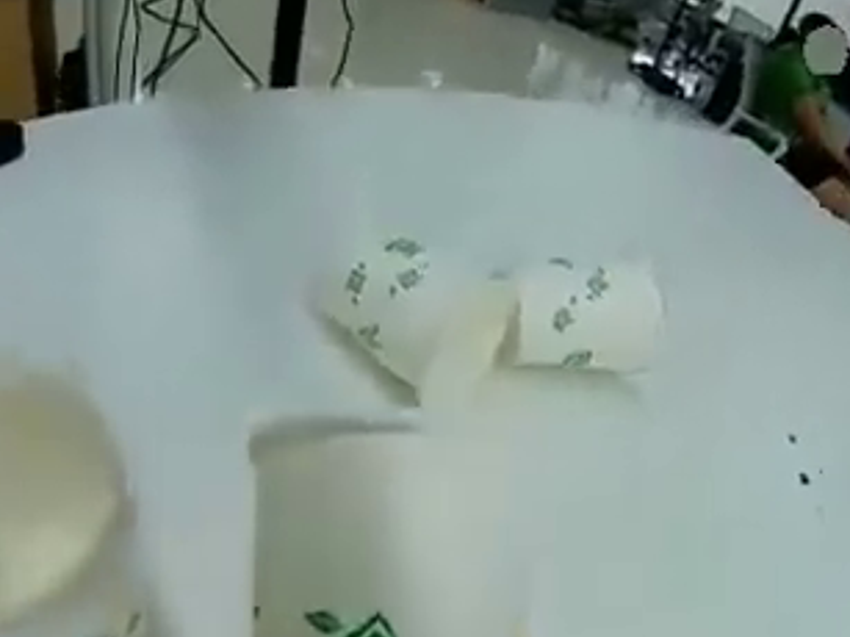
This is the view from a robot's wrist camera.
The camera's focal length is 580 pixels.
Not the length, the width: how wide is the white paper cup located at (x=588, y=314)? Round it. Don't use digits.
Answer:
Six centimetres.
what is distance of the white paper cup located at (x=588, y=314) to the camera
Round it. Don't use digits.
Answer:
Twenty-nine centimetres.
